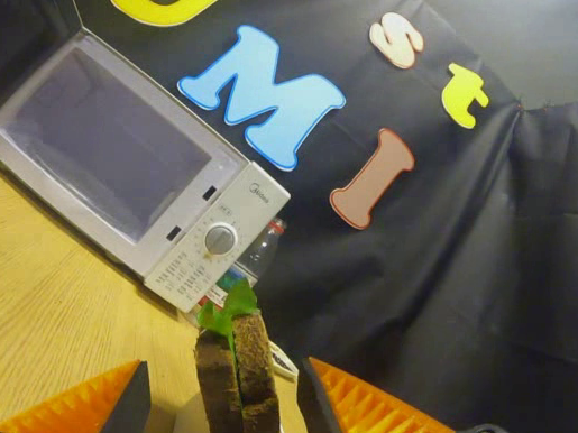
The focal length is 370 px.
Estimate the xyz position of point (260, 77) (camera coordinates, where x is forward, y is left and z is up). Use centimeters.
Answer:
(82.5, 5.8, 38.2)

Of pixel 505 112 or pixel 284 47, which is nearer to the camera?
pixel 284 47

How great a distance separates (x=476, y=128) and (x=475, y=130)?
0.013 meters

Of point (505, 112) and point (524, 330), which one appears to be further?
point (505, 112)

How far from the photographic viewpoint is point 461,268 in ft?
3.144

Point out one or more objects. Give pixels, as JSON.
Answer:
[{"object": "bottle", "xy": [258, 249]}]

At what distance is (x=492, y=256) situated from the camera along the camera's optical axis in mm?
952

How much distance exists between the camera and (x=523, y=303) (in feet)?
2.711

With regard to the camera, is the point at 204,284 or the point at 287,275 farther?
the point at 287,275

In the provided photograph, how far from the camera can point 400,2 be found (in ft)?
3.374

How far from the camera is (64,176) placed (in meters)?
0.392

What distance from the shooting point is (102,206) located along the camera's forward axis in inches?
16.54

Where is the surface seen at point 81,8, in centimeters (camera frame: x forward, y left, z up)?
(65.2, 47.8, 59.4)

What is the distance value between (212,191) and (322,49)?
2.214ft

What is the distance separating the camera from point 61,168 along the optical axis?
38.8cm

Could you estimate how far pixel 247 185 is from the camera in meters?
0.467

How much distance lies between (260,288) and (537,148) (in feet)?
3.671

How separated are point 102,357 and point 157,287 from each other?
227 mm
